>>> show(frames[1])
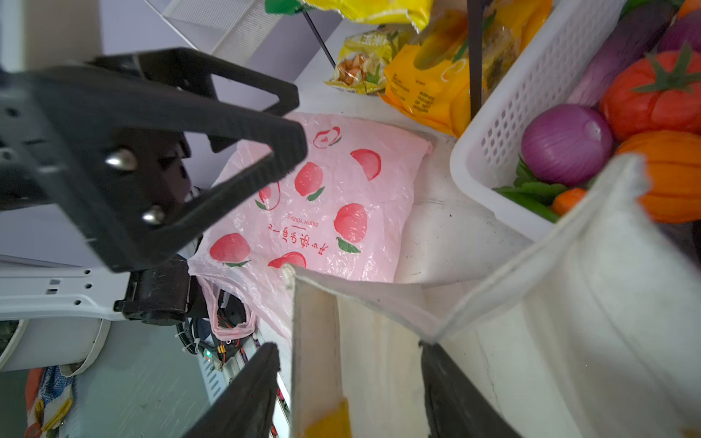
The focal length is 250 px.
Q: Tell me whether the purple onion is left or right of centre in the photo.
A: right
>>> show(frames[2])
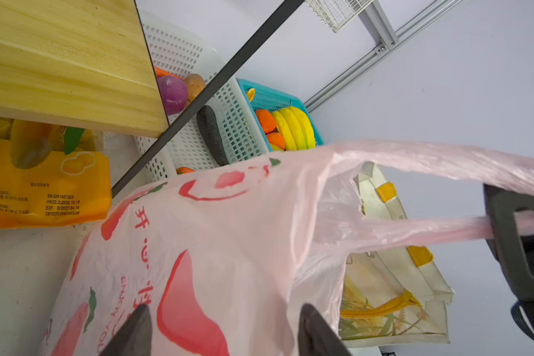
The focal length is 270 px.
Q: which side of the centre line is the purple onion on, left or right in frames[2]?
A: left
